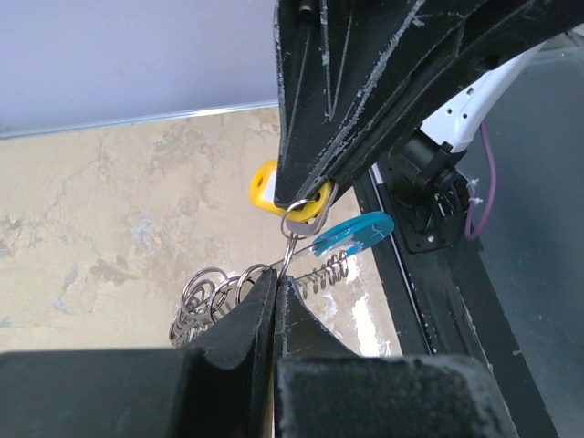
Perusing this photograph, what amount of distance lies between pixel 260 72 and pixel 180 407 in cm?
70.3

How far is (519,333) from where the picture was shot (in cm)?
47.2

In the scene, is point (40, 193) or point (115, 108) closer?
point (40, 193)

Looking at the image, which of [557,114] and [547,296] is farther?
[557,114]

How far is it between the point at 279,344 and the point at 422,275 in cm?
47.5

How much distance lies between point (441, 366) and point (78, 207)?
0.646 m

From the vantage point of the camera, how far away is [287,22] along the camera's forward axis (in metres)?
0.129

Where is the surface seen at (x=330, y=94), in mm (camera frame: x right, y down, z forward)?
(11, -43, 119)

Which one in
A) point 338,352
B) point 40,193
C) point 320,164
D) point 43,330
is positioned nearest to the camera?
point 338,352

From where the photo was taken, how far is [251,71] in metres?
0.661

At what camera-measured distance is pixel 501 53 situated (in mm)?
109

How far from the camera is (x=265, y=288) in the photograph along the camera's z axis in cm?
12.0

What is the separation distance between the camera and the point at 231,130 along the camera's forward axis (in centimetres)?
64.5

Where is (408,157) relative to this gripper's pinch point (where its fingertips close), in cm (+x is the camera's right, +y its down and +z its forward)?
(15.1, -10.8, 31.1)

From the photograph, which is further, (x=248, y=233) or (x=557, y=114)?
(x=557, y=114)

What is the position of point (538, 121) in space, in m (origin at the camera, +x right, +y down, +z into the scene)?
(0.448, -0.186, 0.654)

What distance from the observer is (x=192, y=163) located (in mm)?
609

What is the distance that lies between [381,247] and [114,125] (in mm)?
529

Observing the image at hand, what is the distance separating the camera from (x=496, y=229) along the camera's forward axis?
0.546 m

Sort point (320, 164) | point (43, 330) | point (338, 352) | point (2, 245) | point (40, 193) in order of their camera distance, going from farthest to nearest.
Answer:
1. point (40, 193)
2. point (2, 245)
3. point (43, 330)
4. point (320, 164)
5. point (338, 352)

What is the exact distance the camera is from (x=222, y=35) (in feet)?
1.946

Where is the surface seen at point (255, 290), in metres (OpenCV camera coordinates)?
(-0.014, 0.023, 0.119)

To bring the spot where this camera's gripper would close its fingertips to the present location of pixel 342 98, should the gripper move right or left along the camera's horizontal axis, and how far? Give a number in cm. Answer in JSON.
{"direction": "right", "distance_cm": 2.3}

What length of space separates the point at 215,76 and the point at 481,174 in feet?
1.649

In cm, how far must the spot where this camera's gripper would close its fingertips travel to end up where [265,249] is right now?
38.9

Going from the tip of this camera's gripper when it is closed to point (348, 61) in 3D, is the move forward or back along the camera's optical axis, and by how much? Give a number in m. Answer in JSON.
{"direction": "back", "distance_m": 0.031}

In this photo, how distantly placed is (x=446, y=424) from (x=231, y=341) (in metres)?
0.057
